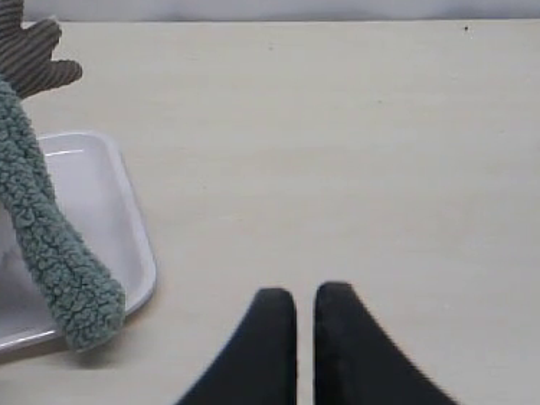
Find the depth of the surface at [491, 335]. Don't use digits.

thirty-seven centimetres

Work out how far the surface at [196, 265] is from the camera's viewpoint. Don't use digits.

forty-one centimetres

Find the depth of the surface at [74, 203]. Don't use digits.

forty-six centimetres

